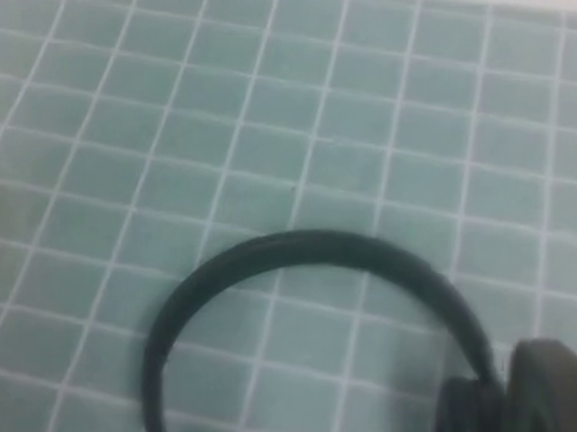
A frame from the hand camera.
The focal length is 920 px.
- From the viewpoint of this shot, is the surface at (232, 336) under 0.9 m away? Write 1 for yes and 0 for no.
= 1
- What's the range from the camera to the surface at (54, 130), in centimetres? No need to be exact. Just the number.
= 59
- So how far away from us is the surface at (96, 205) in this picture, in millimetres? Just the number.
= 556
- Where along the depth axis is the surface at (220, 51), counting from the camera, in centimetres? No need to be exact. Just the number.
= 64
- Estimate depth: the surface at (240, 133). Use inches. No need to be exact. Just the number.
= 23
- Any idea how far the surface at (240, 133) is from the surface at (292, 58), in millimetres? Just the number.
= 76
